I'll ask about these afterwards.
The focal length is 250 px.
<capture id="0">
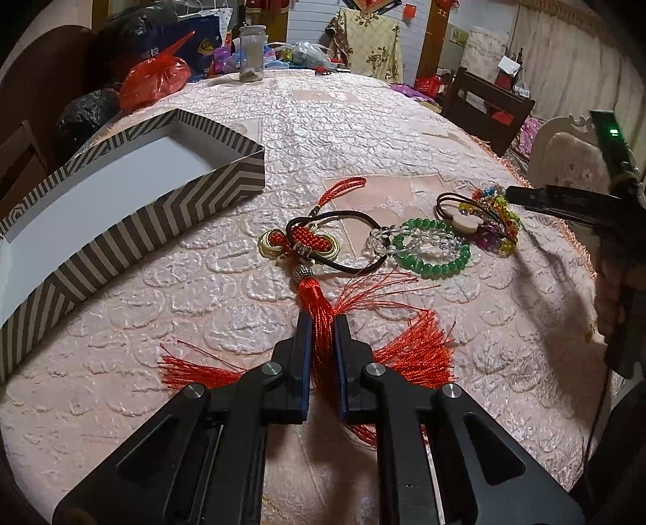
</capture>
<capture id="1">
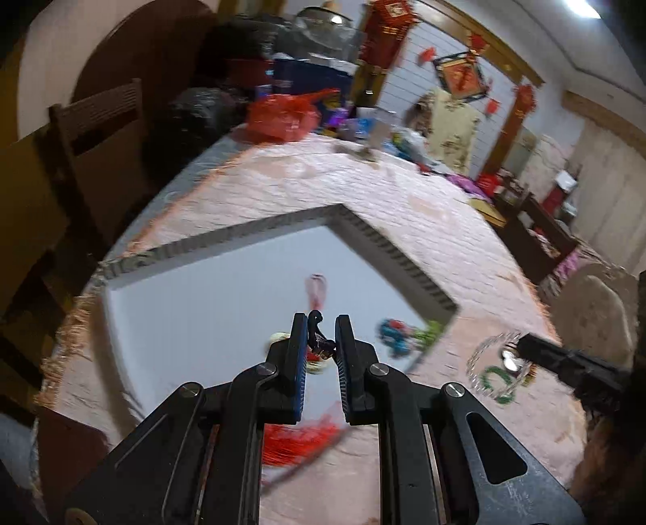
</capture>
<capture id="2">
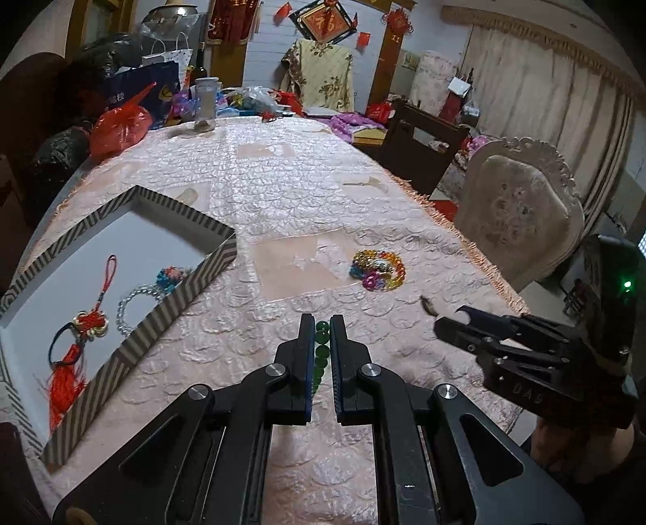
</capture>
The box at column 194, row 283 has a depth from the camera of 22 centimetres.
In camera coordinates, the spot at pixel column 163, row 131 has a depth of 61 centimetres.
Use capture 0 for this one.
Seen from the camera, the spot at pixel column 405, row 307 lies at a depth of 14 centimetres.
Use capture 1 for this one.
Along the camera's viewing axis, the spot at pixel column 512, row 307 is 38 centimetres out.
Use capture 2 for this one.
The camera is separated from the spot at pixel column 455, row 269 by 35 centimetres.
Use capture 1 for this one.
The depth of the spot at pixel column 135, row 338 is 17 centimetres.
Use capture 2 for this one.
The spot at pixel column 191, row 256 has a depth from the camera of 27 centimetres.
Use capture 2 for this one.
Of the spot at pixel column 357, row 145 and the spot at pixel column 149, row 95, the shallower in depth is the spot at pixel column 149, row 95.
